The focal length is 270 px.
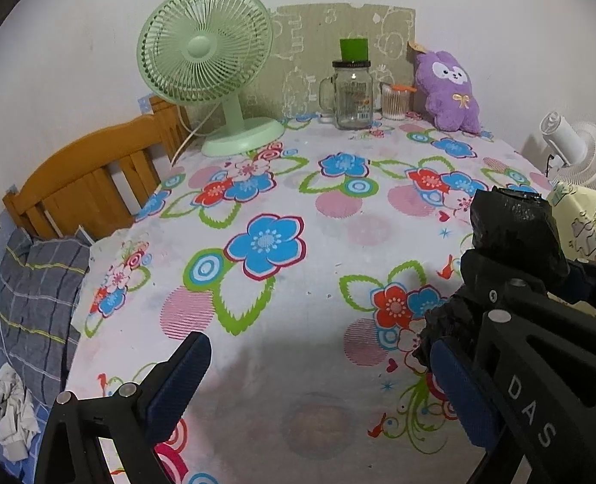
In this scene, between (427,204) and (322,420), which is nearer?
(322,420)

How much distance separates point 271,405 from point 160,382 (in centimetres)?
10.3

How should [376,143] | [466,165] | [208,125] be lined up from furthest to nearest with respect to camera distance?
[208,125] → [376,143] → [466,165]

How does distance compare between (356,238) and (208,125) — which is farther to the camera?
(208,125)

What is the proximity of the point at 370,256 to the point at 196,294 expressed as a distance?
16.3 cm

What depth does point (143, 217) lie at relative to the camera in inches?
13.70

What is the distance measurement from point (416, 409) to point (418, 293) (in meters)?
0.095

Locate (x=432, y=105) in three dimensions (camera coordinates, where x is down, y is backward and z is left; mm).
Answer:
(-294, -451, -273)

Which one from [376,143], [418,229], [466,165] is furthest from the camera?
[376,143]

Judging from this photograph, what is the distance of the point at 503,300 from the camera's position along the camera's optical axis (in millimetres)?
66

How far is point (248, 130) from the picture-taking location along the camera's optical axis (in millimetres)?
481

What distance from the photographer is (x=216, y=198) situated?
1.141ft

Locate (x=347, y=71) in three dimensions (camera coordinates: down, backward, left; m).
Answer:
(-0.309, -0.400, -0.082)

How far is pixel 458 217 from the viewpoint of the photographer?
10.07 inches

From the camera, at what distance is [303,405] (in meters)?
0.147

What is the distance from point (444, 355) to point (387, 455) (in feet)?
0.303

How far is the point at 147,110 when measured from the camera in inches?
20.49

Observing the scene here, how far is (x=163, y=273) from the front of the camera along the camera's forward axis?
0.835ft

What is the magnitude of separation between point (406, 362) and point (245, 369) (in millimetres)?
113

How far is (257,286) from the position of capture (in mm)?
226

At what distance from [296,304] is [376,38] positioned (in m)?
0.593

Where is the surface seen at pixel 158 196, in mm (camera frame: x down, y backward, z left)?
(-77, -387, 230)

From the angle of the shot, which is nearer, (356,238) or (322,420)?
(322,420)
